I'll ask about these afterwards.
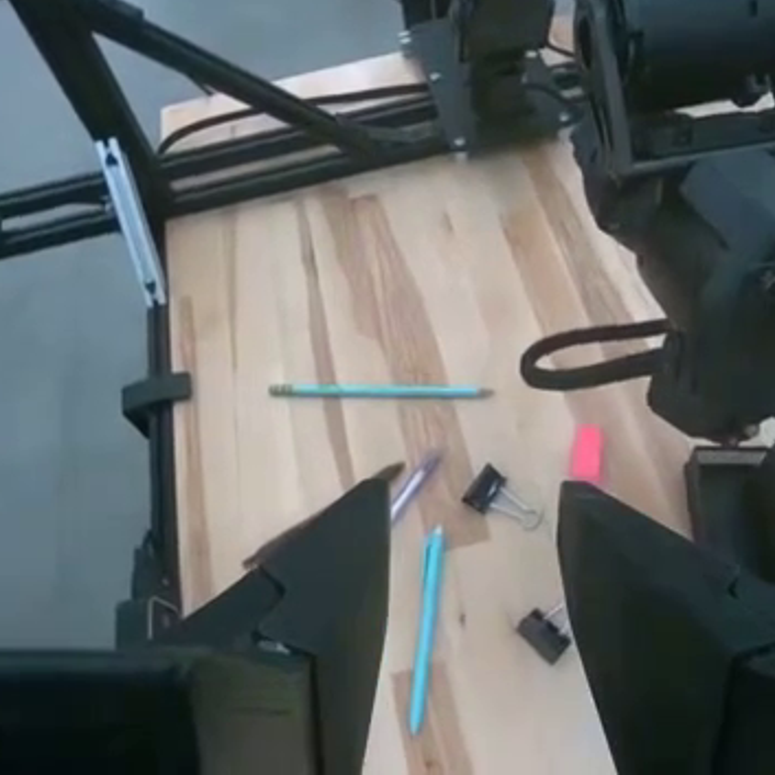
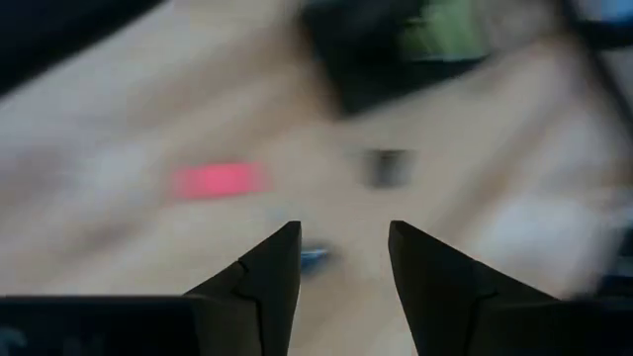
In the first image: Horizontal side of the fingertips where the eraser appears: right
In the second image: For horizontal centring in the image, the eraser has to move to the right.
